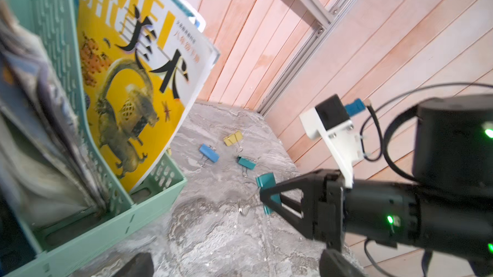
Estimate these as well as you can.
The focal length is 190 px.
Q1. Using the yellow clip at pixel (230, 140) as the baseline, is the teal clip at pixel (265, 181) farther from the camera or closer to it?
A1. closer

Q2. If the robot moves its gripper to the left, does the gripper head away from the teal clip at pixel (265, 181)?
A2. yep

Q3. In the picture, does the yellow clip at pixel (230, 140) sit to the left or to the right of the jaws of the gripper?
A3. left

